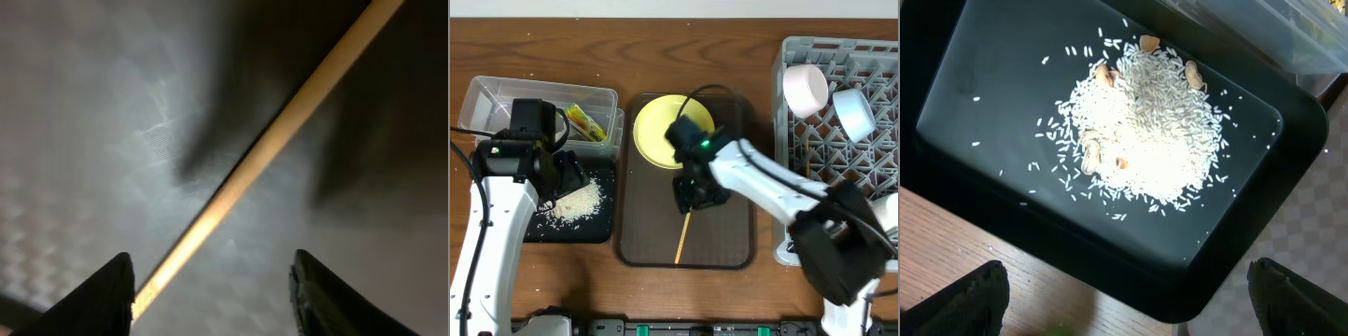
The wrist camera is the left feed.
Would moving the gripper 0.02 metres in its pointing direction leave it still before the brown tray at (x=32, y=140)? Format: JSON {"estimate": true}
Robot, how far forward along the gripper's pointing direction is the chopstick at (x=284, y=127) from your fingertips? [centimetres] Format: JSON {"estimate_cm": 2.1}
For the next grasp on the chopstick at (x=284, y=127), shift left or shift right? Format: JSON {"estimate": "right"}
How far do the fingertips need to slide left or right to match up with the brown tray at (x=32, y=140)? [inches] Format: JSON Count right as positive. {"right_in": -2.8}
